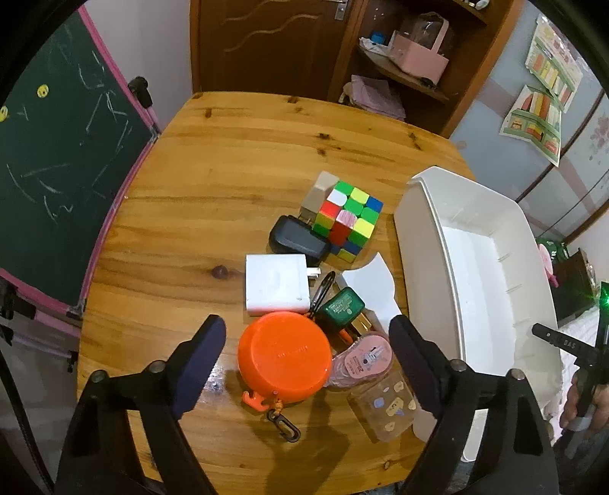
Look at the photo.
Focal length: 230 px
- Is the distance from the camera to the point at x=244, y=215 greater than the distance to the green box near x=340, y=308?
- Yes.
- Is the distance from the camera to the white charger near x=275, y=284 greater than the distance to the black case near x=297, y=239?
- No.
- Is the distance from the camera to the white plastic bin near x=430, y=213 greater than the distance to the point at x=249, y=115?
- No.
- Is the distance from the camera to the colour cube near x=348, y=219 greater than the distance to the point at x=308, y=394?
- Yes.
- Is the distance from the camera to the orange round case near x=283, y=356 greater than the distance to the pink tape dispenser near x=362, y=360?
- No.
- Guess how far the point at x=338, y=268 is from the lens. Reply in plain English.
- Measured from the camera, the point at x=338, y=268 is 25.0 centimeters away.
